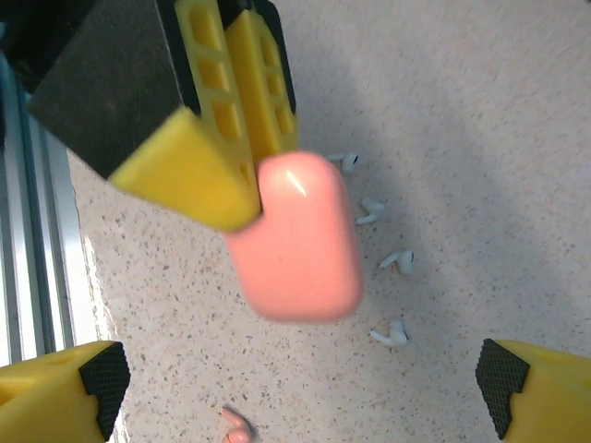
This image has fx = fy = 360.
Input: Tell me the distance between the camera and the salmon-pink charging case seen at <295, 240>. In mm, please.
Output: Looking through the camera, the salmon-pink charging case seen at <295, 240> is about 108 mm away.
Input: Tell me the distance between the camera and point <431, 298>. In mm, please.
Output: Looking through the camera, point <431, 298> is about 326 mm away.
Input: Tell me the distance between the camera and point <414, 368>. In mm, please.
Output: Looking through the camera, point <414, 368> is about 302 mm away.
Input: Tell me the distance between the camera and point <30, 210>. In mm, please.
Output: Looking through the camera, point <30, 210> is about 318 mm away.
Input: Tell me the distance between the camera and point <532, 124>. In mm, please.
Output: Looking through the camera, point <532, 124> is about 417 mm away.
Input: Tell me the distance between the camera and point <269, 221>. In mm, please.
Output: Looking through the camera, point <269, 221> is about 109 mm away.
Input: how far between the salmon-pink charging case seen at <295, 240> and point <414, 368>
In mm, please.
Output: The segment joining the salmon-pink charging case seen at <295, 240> and point <414, 368> has a length of 247 mm.
